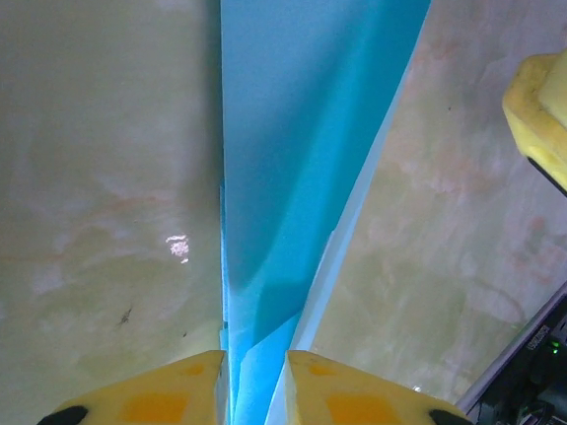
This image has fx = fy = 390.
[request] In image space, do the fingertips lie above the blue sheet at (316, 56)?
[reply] no
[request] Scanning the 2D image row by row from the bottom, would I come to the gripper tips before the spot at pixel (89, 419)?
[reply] no
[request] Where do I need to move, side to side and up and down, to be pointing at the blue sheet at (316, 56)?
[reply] 1.5 centimetres to the right and 6.1 centimetres up
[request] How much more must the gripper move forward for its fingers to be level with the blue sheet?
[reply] 4.4 centimetres
